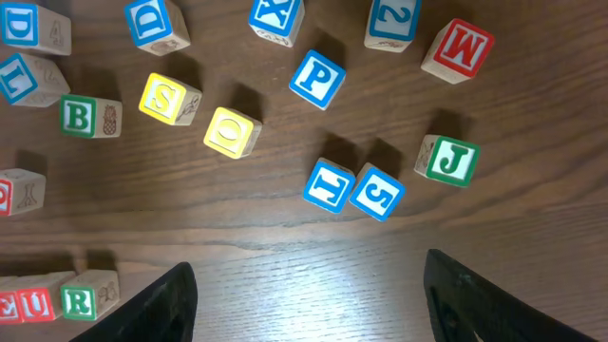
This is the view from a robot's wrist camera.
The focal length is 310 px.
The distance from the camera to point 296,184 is 25.3 cm.
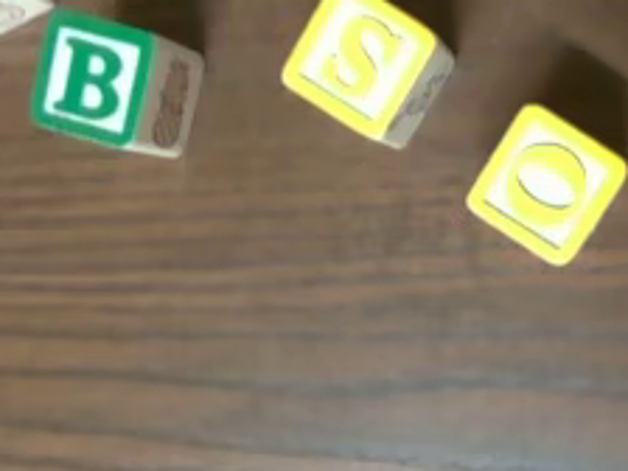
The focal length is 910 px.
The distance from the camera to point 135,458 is 28.3 cm.
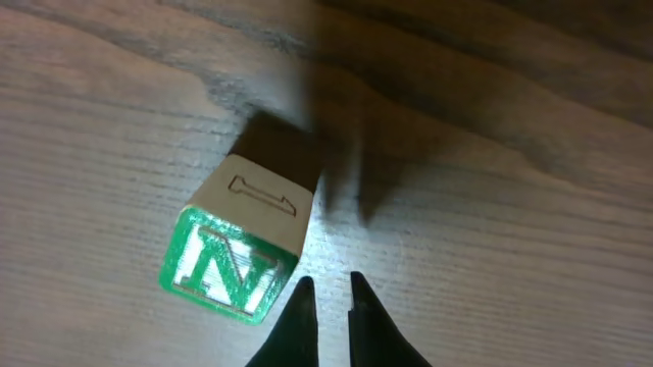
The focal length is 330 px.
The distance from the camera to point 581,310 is 11.7 cm.
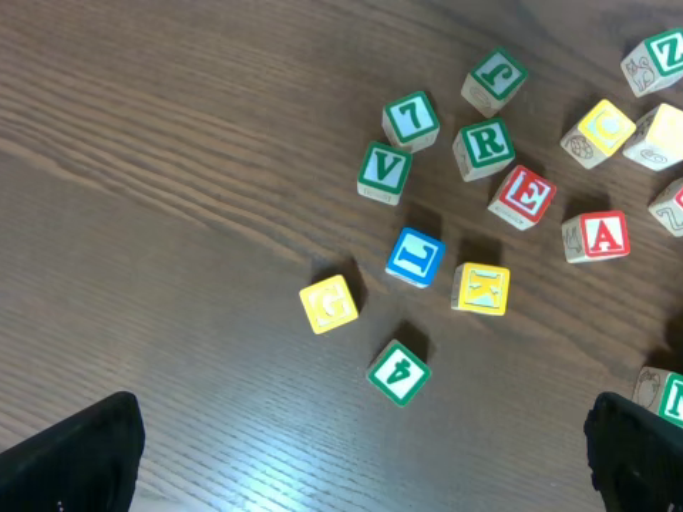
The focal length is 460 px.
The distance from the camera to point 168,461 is 31.8 cm.
